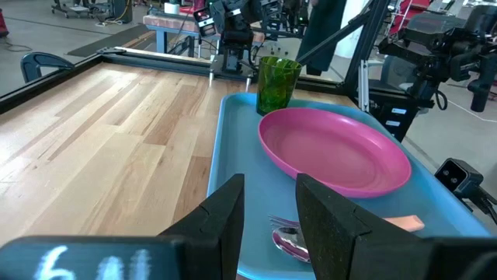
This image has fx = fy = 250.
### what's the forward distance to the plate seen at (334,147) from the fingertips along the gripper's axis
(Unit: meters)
0.337m

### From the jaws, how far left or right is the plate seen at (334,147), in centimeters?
14.4cm to the right

